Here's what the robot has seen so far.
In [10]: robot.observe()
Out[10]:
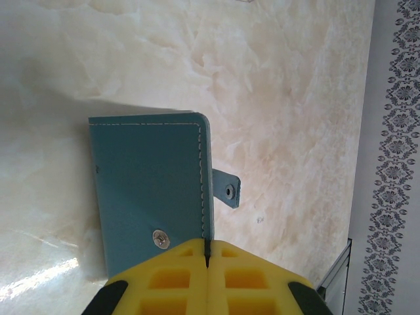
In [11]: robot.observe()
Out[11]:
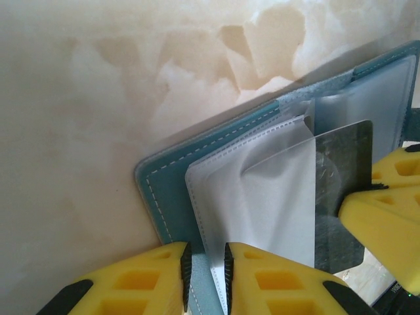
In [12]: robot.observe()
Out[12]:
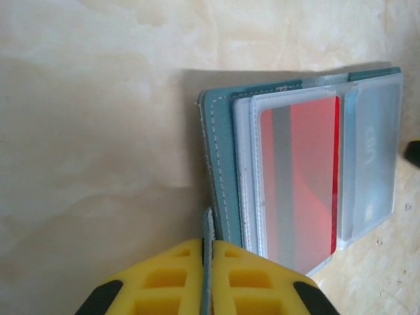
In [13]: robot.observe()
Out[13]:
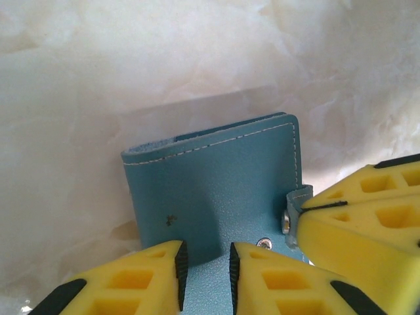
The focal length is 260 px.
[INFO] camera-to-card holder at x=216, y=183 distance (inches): 4
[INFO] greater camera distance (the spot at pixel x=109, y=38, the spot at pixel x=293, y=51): spot at pixel x=293, y=51
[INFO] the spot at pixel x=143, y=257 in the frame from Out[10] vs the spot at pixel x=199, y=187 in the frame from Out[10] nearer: spot at pixel x=199, y=187 in the frame from Out[10]
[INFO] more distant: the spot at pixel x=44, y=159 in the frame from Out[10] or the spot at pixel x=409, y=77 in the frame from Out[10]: spot at pixel x=409, y=77 in the frame from Out[10]
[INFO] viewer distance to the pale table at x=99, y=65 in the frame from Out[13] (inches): 3
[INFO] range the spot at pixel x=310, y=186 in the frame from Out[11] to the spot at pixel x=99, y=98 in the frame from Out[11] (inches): 3
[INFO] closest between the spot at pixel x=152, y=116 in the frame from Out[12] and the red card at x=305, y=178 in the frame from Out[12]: spot at pixel x=152, y=116 in the frame from Out[12]
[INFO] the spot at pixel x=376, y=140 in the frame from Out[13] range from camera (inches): 7
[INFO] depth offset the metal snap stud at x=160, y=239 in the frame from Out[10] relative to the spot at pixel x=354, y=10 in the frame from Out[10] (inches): -13
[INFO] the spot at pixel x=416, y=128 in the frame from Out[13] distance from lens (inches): 7
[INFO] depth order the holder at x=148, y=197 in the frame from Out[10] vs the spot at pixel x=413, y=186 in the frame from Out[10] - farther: spot at pixel x=413, y=186 in the frame from Out[10]
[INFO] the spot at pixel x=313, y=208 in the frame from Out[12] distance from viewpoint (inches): 5
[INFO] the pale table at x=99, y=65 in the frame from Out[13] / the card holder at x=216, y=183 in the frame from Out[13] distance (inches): 2
